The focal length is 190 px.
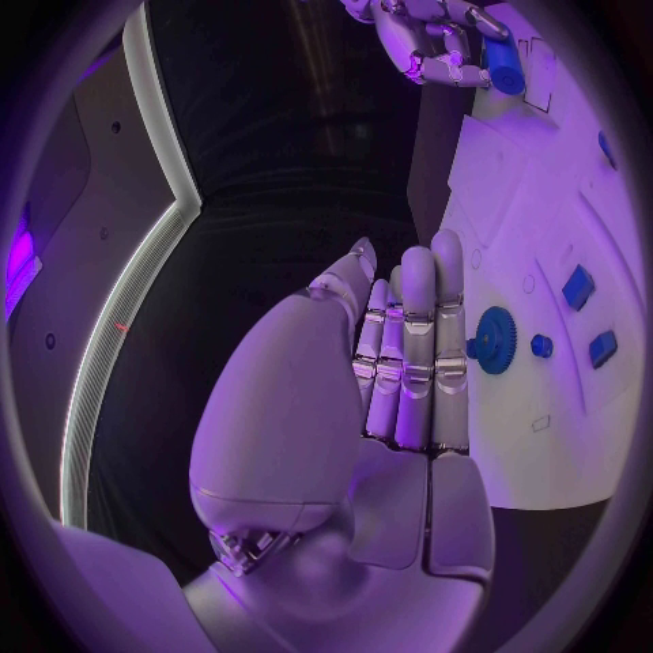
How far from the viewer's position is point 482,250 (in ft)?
0.595

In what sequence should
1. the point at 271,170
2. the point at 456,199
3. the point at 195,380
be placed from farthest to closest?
the point at 271,170 > the point at 195,380 > the point at 456,199

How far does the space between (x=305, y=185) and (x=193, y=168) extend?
1.072 m

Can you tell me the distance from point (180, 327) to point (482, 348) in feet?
3.916

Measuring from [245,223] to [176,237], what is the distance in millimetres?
640

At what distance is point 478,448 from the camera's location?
0.532ft

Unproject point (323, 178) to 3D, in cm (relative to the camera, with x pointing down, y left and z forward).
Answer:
(-76.9, 4.1, 105.9)

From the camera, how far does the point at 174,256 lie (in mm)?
1043

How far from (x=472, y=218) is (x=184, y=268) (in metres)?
1.417

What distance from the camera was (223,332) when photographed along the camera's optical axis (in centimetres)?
80.6

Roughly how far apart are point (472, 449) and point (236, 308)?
0.961 m

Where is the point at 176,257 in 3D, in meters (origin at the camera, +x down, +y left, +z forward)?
(-0.399, 1.112, 1.033)

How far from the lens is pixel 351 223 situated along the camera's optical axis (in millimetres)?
988

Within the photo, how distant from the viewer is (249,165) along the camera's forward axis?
1.073 m

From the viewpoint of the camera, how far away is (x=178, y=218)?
1091 millimetres

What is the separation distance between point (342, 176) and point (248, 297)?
2.693ft

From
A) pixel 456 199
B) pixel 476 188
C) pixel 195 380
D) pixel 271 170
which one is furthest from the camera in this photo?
pixel 271 170

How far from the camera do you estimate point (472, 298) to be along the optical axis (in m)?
0.209

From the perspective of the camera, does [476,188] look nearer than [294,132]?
Yes

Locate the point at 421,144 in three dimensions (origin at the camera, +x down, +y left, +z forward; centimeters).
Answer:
(-43.9, -27.7, 41.3)

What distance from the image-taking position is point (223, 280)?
3.013ft

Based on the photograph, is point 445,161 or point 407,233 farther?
point 407,233
